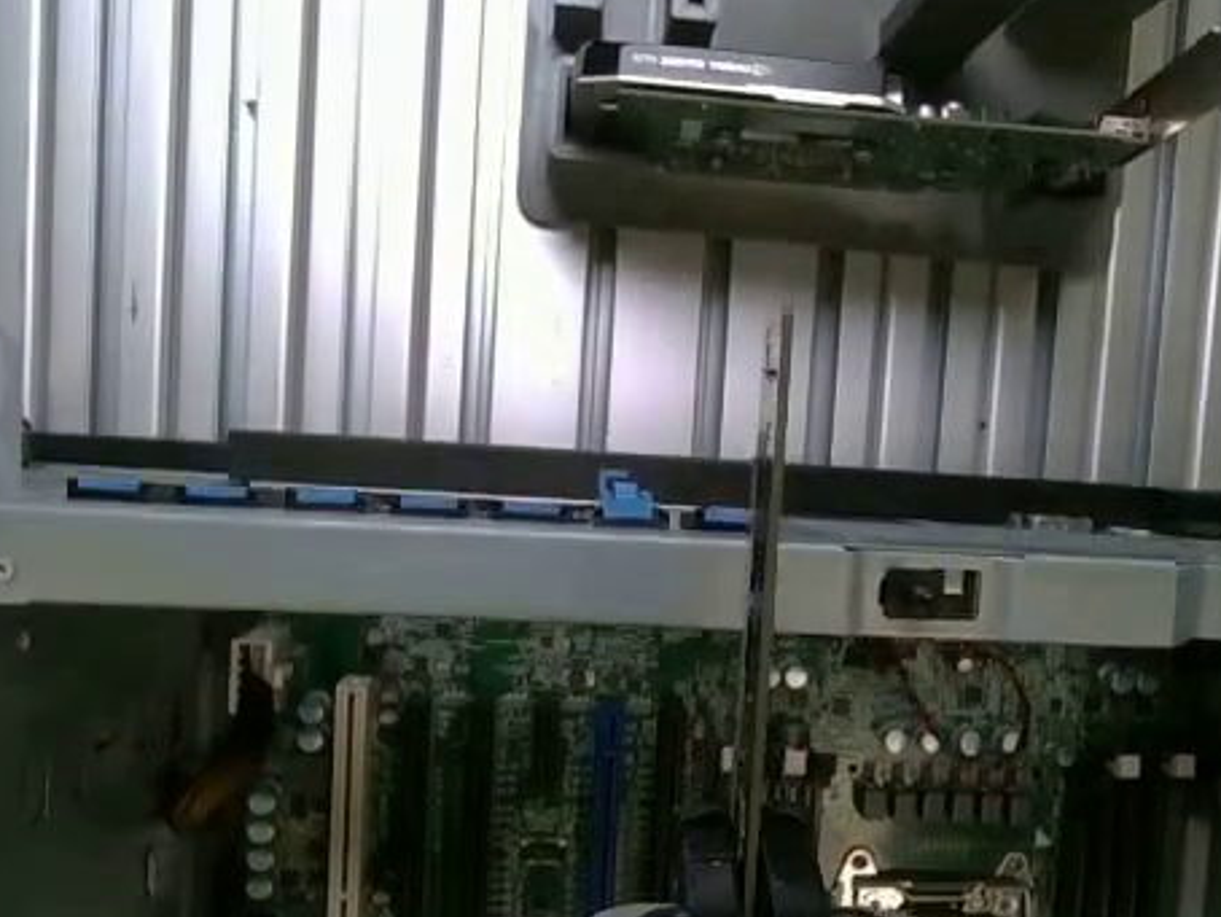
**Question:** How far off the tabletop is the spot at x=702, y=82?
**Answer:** Approximately 80 mm.

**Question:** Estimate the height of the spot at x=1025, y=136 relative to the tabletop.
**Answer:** Approximately 82 mm.

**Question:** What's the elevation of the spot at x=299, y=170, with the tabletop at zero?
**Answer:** Approximately 0 mm.

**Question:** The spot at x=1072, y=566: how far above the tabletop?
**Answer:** Approximately 159 mm.

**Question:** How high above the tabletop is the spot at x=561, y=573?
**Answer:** Approximately 159 mm.

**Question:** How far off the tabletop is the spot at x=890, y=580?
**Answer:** Approximately 157 mm.

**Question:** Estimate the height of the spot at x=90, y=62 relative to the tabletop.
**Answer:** Approximately 0 mm.

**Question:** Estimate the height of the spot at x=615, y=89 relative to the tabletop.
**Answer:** Approximately 77 mm.

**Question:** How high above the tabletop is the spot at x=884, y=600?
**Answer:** Approximately 157 mm.

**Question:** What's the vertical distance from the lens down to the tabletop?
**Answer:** Approximately 352 mm.

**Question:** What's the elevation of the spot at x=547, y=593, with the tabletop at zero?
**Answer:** Approximately 158 mm.

